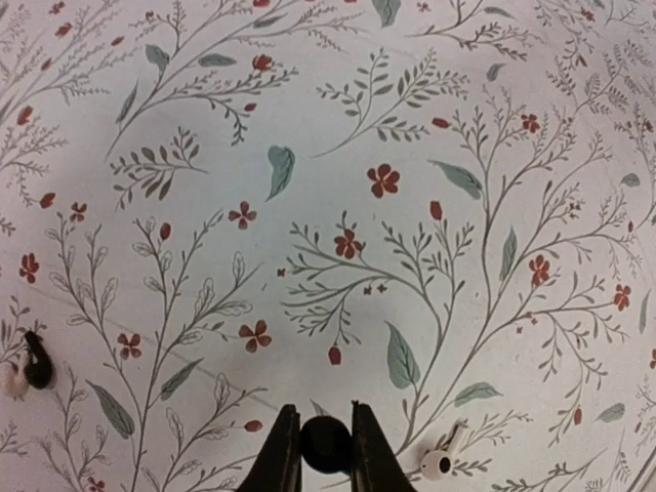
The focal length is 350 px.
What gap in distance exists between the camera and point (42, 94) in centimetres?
16.5

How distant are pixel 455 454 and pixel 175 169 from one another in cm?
19.5

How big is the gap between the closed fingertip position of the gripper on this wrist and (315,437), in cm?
2.1

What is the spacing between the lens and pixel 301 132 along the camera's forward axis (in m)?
0.17

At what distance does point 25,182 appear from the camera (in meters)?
0.15

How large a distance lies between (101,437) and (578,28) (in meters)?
0.43

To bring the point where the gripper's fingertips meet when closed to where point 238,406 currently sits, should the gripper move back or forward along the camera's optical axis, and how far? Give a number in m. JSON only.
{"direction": "forward", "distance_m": 0.048}

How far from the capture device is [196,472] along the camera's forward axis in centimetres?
13.4

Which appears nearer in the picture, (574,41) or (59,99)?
(59,99)

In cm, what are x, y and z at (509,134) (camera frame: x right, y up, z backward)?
(10.5, 6.1, -17.4)

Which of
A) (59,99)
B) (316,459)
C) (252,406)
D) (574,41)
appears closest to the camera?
(316,459)

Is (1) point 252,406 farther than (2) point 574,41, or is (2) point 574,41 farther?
(2) point 574,41

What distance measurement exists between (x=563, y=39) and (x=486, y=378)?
0.827 feet

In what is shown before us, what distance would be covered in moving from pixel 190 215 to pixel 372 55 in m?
0.13

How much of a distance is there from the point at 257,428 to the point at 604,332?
0.649 ft

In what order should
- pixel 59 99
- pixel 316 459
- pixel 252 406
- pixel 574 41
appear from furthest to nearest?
1. pixel 574 41
2. pixel 59 99
3. pixel 252 406
4. pixel 316 459

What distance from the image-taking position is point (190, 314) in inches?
5.83

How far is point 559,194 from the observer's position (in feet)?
0.56

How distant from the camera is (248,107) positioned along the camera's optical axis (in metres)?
0.17

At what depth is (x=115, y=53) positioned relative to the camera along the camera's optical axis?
0.565ft

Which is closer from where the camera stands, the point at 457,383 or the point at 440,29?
the point at 457,383

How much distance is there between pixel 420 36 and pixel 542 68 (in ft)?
0.30

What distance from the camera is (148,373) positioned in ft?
0.46

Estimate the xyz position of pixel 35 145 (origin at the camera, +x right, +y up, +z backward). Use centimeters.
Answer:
(-17.8, 5.9, -15.9)

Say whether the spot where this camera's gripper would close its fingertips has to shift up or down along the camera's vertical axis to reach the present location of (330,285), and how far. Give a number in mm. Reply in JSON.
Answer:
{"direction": "up", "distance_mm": 32}

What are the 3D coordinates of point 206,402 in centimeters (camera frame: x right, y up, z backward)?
(-5.4, -7.3, -14.1)

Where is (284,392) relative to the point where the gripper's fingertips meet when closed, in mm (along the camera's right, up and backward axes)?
(-18, -15, -50)
